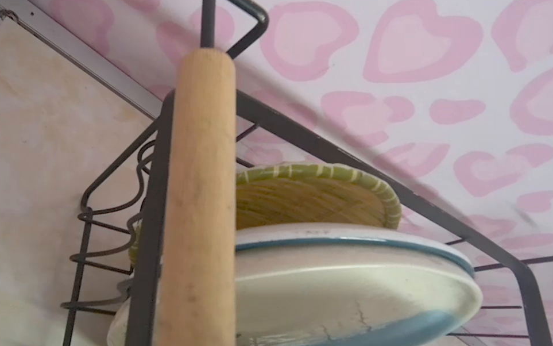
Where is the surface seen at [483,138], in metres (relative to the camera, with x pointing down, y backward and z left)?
(-0.028, -0.376, -0.167)

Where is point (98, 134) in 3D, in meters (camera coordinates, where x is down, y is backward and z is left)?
(-0.028, -0.285, 0.143)

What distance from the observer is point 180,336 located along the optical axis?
0.264ft

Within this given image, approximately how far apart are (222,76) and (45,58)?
230 mm

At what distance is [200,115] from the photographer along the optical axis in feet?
0.34

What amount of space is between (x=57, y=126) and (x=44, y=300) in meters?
0.12

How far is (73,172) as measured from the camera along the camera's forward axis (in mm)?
262

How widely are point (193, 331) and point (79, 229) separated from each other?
0.704ft

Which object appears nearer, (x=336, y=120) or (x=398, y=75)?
(x=398, y=75)

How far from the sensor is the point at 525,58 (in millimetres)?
310

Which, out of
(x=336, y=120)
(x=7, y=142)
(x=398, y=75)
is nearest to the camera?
(x=7, y=142)

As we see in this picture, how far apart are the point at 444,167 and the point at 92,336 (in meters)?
0.34

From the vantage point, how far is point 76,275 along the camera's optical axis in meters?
0.25

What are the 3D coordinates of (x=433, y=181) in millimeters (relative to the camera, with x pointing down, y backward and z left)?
(8, -431, -147)

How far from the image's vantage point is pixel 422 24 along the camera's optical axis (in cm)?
29.2

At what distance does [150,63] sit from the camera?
33.1 cm

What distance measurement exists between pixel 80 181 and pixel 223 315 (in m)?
0.23

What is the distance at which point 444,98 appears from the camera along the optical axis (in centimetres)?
34.4

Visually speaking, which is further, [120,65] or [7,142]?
[120,65]

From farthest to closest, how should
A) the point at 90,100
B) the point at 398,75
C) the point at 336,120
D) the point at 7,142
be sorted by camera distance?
the point at 336,120 > the point at 398,75 > the point at 90,100 > the point at 7,142

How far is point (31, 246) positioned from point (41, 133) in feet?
0.25

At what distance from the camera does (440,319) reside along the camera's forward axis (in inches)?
9.59

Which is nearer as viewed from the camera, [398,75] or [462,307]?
[462,307]
